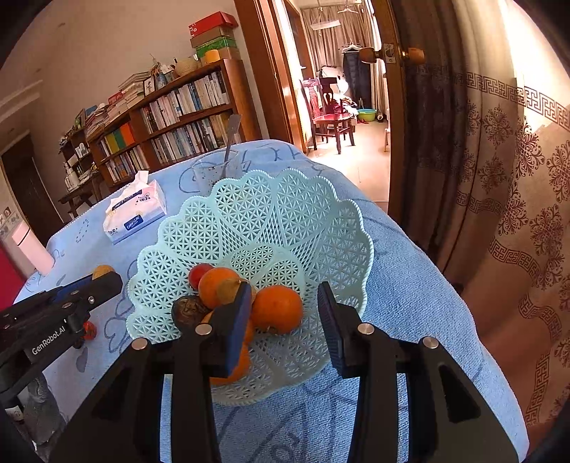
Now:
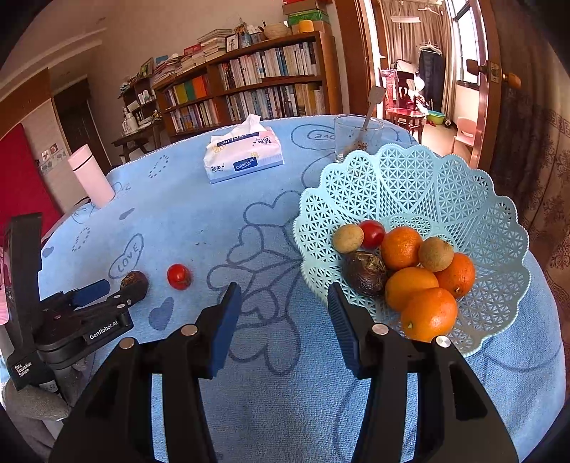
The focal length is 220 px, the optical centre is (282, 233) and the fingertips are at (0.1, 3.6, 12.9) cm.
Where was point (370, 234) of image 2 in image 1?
[199, 277]
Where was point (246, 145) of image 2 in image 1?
[131, 205]
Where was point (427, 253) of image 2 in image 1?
[221, 294]
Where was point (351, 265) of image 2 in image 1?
[174, 311]
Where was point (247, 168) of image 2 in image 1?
[136, 226]
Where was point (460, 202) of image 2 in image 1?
[305, 219]
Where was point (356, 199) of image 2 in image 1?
[198, 243]
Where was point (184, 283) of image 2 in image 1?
[92, 334]
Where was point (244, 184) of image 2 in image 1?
[134, 242]
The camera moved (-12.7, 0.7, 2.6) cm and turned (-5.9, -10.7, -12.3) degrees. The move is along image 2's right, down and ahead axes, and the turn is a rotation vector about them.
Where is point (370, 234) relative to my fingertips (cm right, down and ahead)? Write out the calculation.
Same point in image 1: (199, 277)
Lens distortion: too large to triangulate
Depth ≈ 18.3 cm
Right of the camera ≈ 7.8 cm
Down from the camera ≈ 0.1 cm
From the fingertips = (right, down, depth) − fingertips = (7.8, 0.1, 18.3) − (0.1, 3.6, 12.9) = (7.7, -3.5, 5.4) cm
If I closed now, would that point be between the fingertips? no
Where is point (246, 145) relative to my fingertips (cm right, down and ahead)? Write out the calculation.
Same point in image 1: (131, 205)
Lens distortion: too large to triangulate
Depth ≈ 32.3 cm
Right of the camera ≈ -5.6 cm
Down from the camera ≈ -13.9 cm
From the fingertips = (right, down, depth) − fingertips = (-5.6, -13.9, 32.3) − (0.1, 3.6, 12.9) = (-5.7, -17.5, 19.4) cm
If I closed now, would that point be between the fingertips? no
